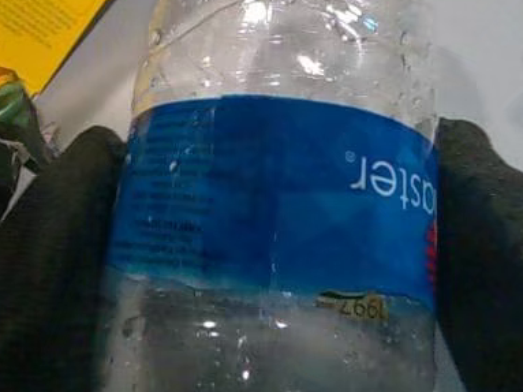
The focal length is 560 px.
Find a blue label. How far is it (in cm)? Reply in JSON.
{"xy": [251, 193], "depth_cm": 6.7}
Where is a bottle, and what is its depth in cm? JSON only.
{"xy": [271, 277], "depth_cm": 6.4}
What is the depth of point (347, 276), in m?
0.065
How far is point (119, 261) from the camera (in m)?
0.074
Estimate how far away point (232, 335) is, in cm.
6.4
